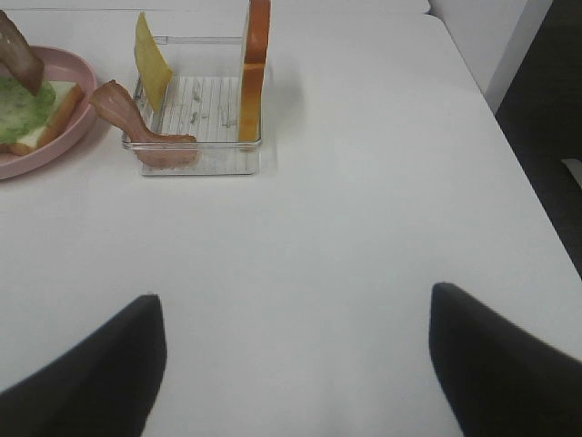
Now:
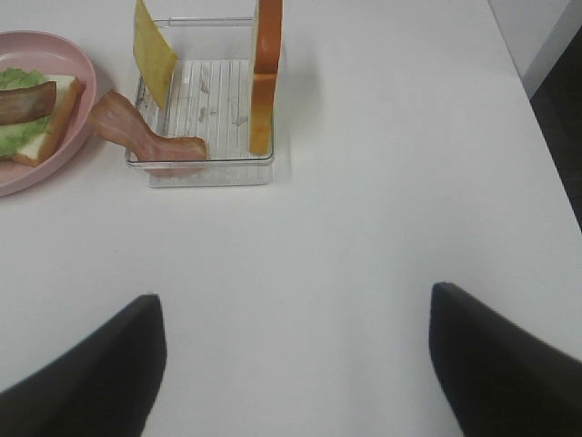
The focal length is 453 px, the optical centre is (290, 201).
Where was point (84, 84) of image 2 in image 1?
[84, 92]
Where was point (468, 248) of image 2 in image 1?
[443, 230]
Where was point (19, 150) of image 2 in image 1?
[19, 140]
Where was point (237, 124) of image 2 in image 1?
[227, 126]
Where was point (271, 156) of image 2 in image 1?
[259, 140]
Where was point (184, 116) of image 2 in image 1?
[177, 120]
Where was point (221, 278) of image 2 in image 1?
[208, 253]
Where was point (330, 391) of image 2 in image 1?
[314, 352]
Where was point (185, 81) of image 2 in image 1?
[179, 92]
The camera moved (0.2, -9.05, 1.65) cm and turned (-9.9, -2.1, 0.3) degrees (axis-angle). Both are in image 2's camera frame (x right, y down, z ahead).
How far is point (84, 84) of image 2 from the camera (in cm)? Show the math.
Same point in image 1: (84, 92)
Lens distortion: small
Without the rotation = (84, 92) rotated by (9.9, 2.1, -0.3) degrees = (92, 8)
Shift in y = 8 - 84 = -76 px
Pixels from centre = 8 - 201 = -193 px
Depth = (focal length * move down - pixels from centre * move ahead) / shift = (453 * (-9.05) - (-193) * 1.65) / (-76) = (-4099.65 - (-318.45)) / (-76) = -3781.2 / (-76) = 49.8 cm
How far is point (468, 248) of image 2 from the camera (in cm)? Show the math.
Same point in image 1: (443, 230)
Lens distortion: small
Without the rotation = (443, 230) rotated by (9.9, 2.1, -0.3) degrees = (462, 150)
Shift in y = 150 - 248 = -98 px
Pixels from centre = 150 - 201 = -51 px
Depth = (focal length * move down - pixels from centre * move ahead) / shift = (453 * (-9.05) - (-51) * 1.65) / (-98) = (-4099.65 - (-84.15)) / (-98) = -4015.5 / (-98) = 41.0 cm
